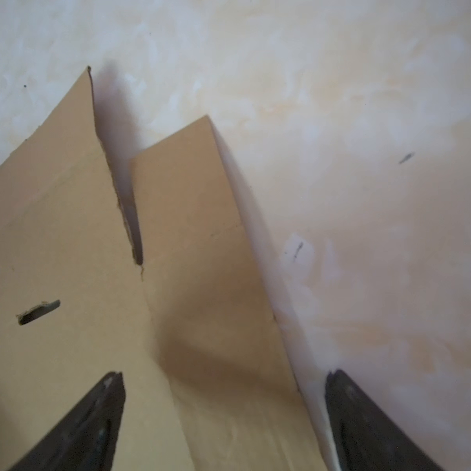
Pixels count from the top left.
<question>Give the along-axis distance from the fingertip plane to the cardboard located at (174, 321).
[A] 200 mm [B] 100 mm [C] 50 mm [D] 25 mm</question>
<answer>[D]</answer>
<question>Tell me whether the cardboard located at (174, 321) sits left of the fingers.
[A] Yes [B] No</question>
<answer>[A]</answer>
